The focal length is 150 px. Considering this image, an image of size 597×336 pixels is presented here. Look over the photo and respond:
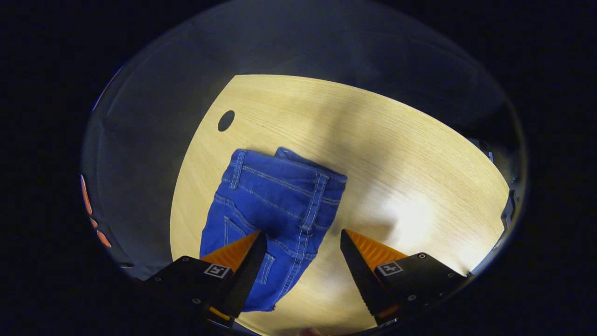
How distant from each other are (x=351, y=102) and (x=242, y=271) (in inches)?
9.54

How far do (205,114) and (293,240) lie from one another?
1.453 ft

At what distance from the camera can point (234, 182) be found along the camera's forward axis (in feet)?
0.68

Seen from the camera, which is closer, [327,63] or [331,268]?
[331,268]

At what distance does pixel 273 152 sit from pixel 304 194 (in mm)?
90

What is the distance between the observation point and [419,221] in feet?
0.39

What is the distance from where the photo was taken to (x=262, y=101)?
252mm

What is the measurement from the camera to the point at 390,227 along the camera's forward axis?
0.13 m

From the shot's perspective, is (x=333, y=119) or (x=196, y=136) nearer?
(x=333, y=119)

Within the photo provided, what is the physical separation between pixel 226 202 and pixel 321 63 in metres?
0.55

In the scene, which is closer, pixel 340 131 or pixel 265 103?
pixel 340 131

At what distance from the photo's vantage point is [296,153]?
198 mm

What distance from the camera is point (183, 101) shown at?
0.830ft

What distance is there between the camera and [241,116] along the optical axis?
266 millimetres

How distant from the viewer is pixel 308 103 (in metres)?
0.21

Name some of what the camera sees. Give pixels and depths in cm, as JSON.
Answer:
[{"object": "jeans", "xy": [273, 205], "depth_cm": 17.5}]

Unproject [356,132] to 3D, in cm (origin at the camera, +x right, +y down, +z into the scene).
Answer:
(7.1, -5.6, 17.1)

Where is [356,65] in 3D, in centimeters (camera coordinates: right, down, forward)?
(21.2, -45.0, 38.5)
